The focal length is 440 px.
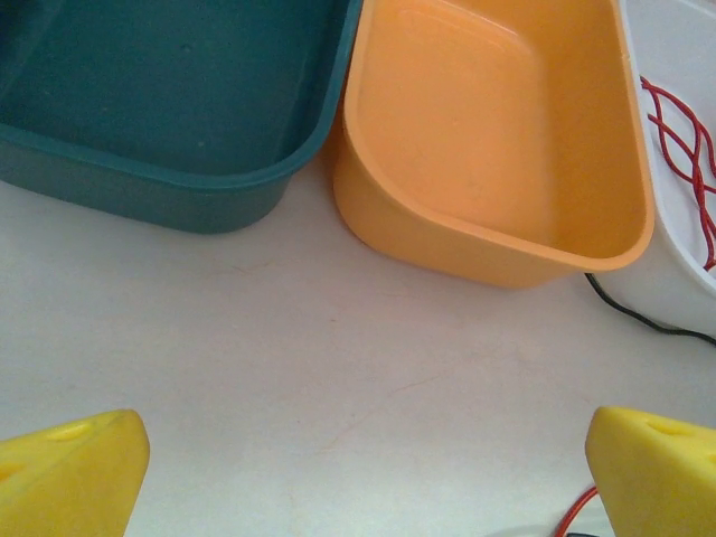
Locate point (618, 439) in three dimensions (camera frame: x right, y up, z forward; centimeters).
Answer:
(5.0, -3.3, 8.4)

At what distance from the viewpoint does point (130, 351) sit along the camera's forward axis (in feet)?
0.596

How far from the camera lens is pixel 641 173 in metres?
0.226

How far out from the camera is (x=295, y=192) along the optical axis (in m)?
0.233

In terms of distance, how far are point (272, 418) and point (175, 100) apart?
0.170m

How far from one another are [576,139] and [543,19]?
0.106m

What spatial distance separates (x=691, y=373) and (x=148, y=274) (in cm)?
31.9

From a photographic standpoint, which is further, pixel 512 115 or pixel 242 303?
pixel 512 115

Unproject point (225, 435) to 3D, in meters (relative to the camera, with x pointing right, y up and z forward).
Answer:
(-0.055, -0.069, 0.181)

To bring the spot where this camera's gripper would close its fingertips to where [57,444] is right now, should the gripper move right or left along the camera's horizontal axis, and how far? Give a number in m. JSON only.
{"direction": "left", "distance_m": 0.054}

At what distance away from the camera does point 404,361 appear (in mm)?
218

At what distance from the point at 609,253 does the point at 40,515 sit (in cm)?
23.0

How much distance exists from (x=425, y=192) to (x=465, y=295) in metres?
0.064

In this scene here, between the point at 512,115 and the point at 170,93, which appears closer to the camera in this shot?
the point at 170,93

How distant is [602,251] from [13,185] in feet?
0.893

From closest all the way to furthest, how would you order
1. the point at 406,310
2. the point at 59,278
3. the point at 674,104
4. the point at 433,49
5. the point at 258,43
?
the point at 59,278 < the point at 406,310 < the point at 258,43 < the point at 433,49 < the point at 674,104

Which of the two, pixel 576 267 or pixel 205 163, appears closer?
pixel 576 267

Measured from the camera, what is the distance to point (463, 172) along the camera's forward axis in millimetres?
272

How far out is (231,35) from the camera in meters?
0.257

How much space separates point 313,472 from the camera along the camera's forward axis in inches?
7.33

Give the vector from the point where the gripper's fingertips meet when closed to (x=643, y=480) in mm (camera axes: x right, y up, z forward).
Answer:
(49, -3, -17)

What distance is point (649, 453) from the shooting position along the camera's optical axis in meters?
0.075

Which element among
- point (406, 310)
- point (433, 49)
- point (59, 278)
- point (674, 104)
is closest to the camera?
point (59, 278)

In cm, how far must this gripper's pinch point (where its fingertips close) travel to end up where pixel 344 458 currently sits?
11.0

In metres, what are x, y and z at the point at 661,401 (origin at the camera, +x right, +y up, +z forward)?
(0.179, -0.079, 0.258)

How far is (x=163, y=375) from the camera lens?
18.2 cm

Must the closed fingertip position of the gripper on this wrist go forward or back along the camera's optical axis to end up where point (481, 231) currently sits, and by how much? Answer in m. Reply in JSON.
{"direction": "forward", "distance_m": 0.086}
